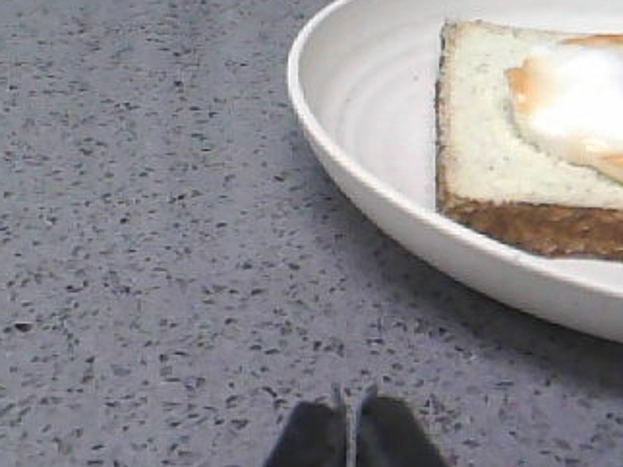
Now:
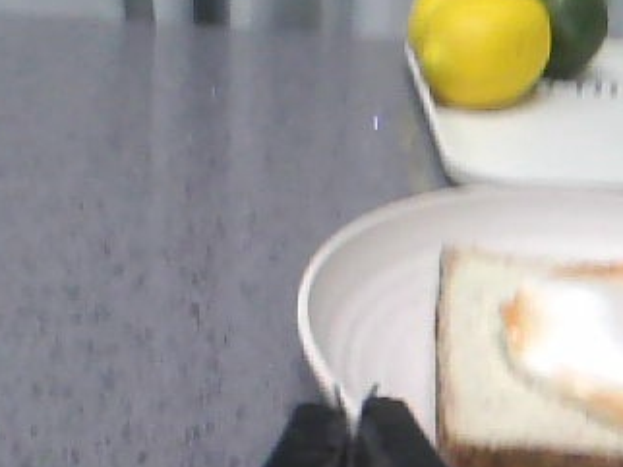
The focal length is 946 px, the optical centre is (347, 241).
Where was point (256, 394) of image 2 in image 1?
[245, 163]
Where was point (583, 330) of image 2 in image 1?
[596, 92]
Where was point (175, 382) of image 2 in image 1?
[158, 151]
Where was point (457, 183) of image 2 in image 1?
out of view
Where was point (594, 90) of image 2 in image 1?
out of view
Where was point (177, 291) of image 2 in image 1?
[159, 66]
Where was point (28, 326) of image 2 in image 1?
out of view
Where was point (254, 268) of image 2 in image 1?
[242, 45]
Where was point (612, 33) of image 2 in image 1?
out of view
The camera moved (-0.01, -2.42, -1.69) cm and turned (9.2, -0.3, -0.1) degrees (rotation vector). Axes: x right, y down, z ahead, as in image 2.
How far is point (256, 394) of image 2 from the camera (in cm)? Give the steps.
Same point in image 1: (245, 163)
Lens distortion: small
Without the rotation = (245, 163) rotated by (-9.2, 0.3, 0.1) degrees = (250, 315)
Shift in y = 315 - 394 = -79 px
Pixels from centre = 315 - 241 = 74 px
Depth = (focal length * move down - pixels from centre * move ahead) / shift = (946 * (-2.42) - 74 * (-1.69)) / (-79) = (-2289.32 - (-125.06)) / (-79) = -2164.26 / (-79) = 27.4 cm
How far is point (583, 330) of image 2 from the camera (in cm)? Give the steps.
Same point in image 1: (596, 92)
Lens distortion: small
Without the rotation = (596, 92) rotated by (-9.2, 0.3, 0.1) degrees = (598, 245)
Shift in y = 245 - 330 = -85 px
Pixels from centre = 245 - 241 = 4 px
Depth = (focal length * move down - pixels from centre * move ahead) / shift = (946 * (-2.42) - 4 * (-1.69)) / (-85) = (-2289.32 - (-6.76)) / (-85) = -2282.56 / (-85) = 26.9 cm
